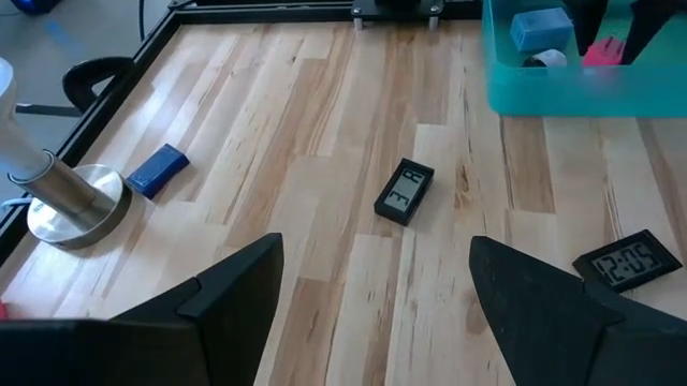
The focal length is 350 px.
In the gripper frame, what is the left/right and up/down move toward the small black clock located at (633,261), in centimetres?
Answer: right by 21.2; down by 8.3
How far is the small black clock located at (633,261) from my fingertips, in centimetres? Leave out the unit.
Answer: 26.6
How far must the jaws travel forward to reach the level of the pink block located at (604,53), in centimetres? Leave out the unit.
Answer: 30.0
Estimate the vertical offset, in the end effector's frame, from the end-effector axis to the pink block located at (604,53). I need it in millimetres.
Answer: up by 74
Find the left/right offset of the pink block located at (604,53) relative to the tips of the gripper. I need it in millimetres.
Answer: right by 265
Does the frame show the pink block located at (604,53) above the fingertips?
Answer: yes
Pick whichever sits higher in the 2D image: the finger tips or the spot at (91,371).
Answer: the finger tips
